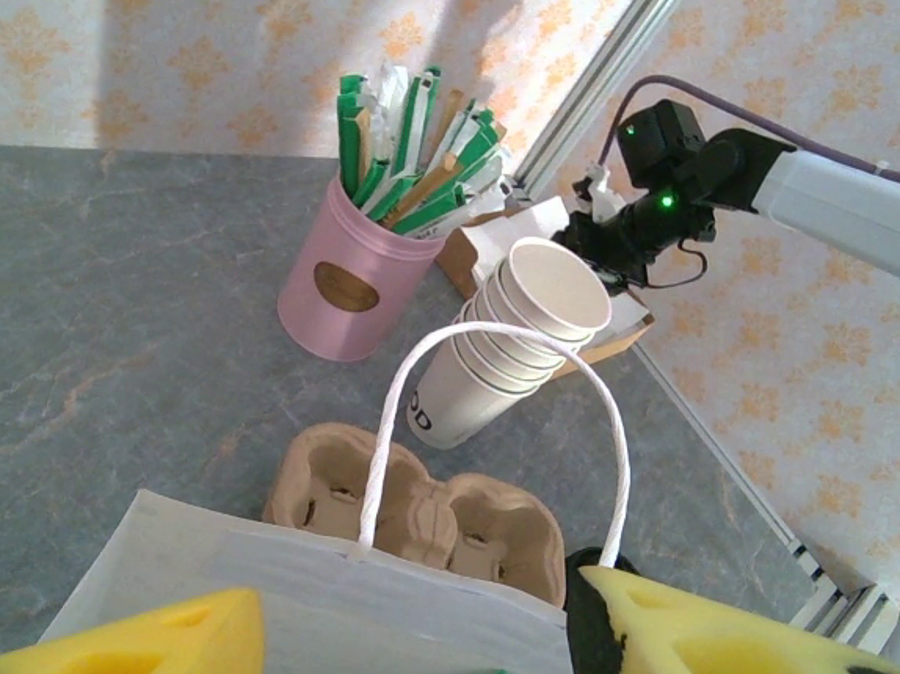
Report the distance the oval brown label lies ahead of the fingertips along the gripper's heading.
41.0cm

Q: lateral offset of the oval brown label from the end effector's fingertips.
left by 6.1cm

